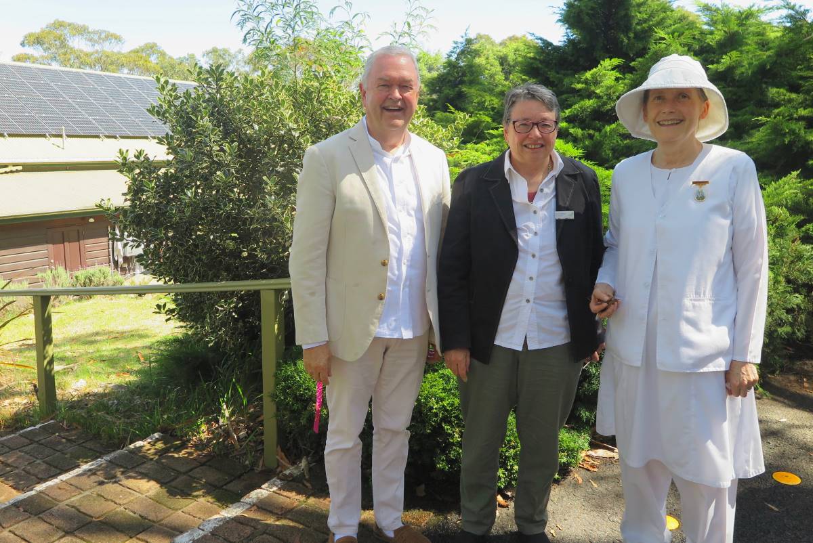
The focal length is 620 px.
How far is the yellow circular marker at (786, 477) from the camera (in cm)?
343.4
